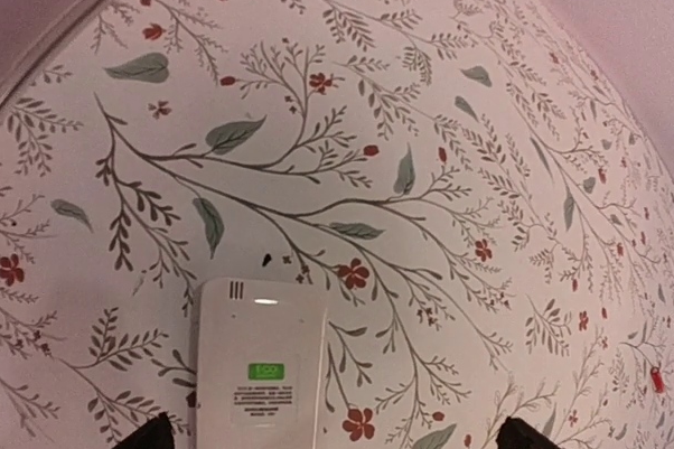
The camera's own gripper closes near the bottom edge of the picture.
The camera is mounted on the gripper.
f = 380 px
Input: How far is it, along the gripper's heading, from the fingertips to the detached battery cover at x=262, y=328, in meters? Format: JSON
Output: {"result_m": 0.059}
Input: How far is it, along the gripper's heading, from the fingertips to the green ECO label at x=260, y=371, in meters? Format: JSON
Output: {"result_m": 0.049}
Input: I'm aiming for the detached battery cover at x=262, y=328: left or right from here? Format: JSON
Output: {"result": "left"}
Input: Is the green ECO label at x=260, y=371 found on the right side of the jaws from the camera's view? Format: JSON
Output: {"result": false}
